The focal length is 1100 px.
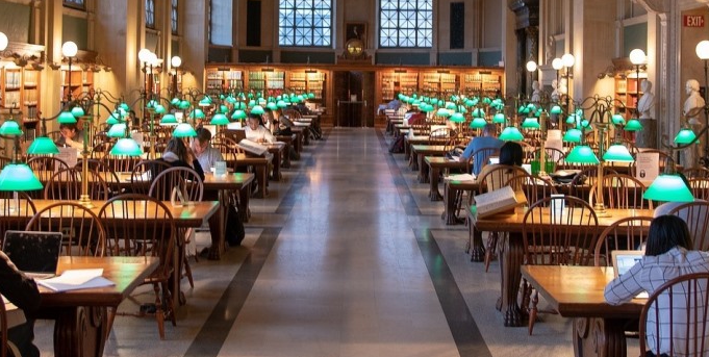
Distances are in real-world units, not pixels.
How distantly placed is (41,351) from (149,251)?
1.89 metres

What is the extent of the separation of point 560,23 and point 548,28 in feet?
2.96

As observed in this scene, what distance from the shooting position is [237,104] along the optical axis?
2024 centimetres

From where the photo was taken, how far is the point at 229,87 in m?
36.1

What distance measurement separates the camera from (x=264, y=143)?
16.6m

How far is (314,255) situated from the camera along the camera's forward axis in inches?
395

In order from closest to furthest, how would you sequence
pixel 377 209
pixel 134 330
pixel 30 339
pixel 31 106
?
1. pixel 30 339
2. pixel 134 330
3. pixel 377 209
4. pixel 31 106

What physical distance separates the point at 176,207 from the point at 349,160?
1429 cm

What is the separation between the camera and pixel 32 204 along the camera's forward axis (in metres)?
6.97

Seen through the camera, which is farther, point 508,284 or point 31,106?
point 31,106

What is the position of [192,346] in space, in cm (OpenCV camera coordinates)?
(-97, 100, 657)

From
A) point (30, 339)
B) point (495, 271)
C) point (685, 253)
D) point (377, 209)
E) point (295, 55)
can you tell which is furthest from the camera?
point (295, 55)

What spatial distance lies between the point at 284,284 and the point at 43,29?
11492mm

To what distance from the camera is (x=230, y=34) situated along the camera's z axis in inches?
1537

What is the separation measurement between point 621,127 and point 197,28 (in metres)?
19.7

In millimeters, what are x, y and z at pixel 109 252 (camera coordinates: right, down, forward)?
(-1633, 493, 7349)

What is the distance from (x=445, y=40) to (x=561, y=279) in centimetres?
3514

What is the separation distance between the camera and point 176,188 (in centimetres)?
816

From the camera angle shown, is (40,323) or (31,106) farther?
(31,106)

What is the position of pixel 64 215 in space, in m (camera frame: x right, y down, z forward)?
(-1.89, 0.24, 7.17)

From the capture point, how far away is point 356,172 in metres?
19.3

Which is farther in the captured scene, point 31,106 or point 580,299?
point 31,106

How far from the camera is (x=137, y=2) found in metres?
23.7
